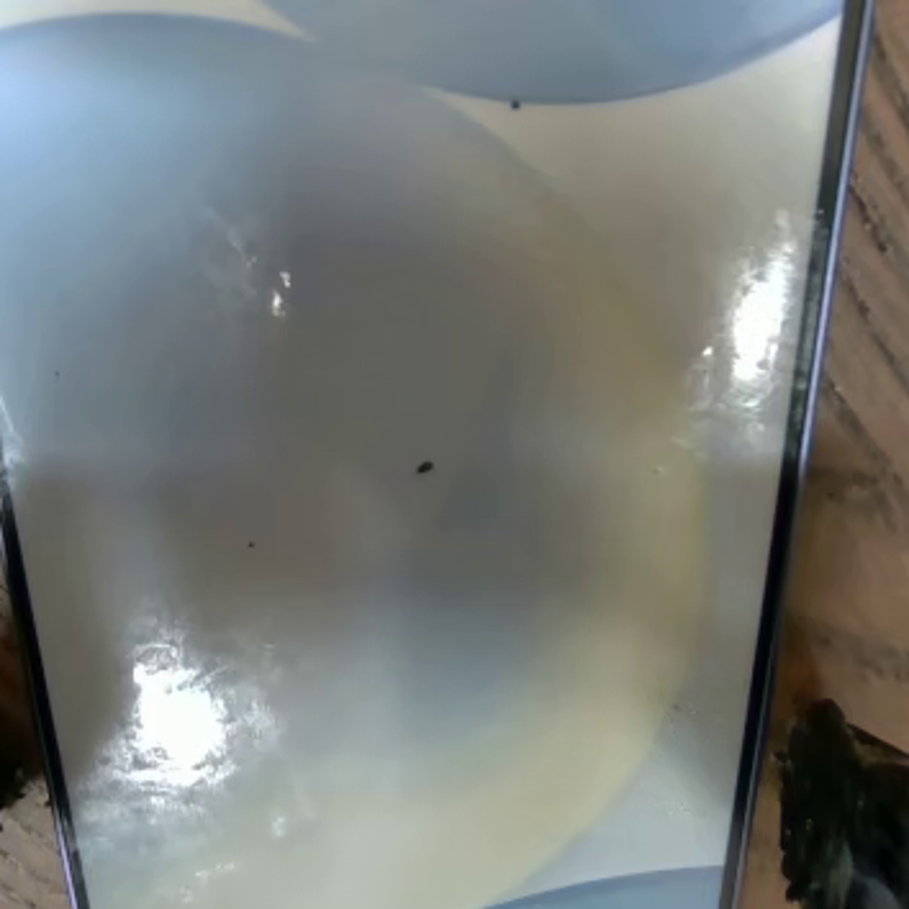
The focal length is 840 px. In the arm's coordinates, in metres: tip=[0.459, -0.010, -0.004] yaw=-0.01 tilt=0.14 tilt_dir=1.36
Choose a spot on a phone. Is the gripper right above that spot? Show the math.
Phone: at (391, 247)
Going straight down, the gripper lands at: (394, 748)
Gap right in the image ≈ -0.001 m
Gap up in the image ≈ 0.056 m
Image right, in the arm's axes = (cos(yaw), sin(yaw)) = (cos(-0.01), sin(-0.01)) = (1.000, -0.010)
Image up, in the arm's axes = (-sin(yaw), cos(yaw)) = (0.010, 1.000)
Move = gap right × image right + gap up × image up = -0.001 × (1.000, -0.010) + 0.056 × (0.010, 1.000) = (0.000, 0.056) m
Target = tip + move = (0.459, -0.010) + (0.000, 0.056) = (0.459, 0.046) m
Length of the move = √(0.000² + 0.056²) = 0.056 m
Lined up (within 0.02 m)? 0.056 ≥ 0.02, so no
